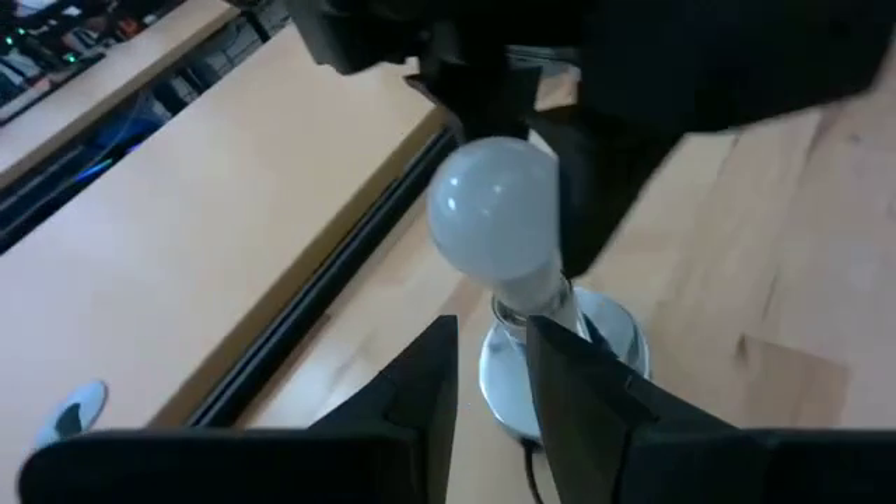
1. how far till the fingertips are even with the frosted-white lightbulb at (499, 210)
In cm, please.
5.5 centimetres
